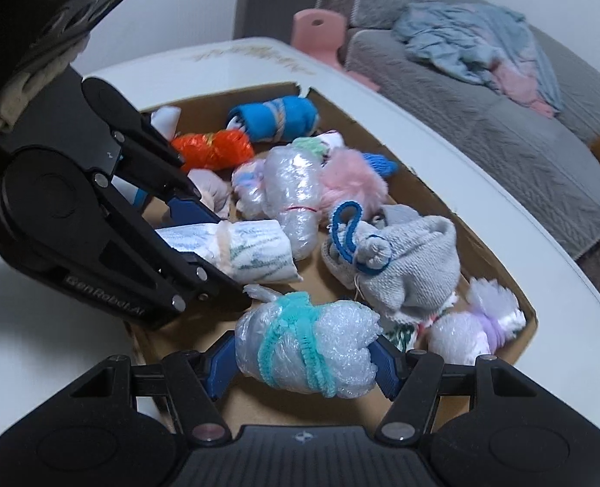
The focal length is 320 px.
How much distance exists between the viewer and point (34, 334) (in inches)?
6.21

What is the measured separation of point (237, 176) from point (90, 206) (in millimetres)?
154

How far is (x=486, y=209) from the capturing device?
0.323 m

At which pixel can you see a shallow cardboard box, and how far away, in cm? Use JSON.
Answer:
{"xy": [495, 281], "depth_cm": 17.6}

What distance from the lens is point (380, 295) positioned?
0.539 ft

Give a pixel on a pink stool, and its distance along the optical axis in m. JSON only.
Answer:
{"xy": [318, 35], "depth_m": 1.000}

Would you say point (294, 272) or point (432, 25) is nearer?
point (294, 272)

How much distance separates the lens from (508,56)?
3.056 feet

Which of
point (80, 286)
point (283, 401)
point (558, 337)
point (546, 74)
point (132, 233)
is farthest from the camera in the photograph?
point (546, 74)

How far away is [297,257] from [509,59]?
134.9 centimetres

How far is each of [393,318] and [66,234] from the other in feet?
0.518

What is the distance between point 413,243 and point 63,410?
164 millimetres

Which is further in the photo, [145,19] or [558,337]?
[145,19]

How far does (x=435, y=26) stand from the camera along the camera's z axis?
96.4 centimetres

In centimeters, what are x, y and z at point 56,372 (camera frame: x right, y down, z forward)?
(-15.7, 7.9, 14.8)

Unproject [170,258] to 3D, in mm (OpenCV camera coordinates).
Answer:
(-53, 6, 124)

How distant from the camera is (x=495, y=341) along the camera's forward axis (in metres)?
0.161

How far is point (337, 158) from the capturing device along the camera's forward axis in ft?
0.747

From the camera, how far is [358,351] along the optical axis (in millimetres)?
110
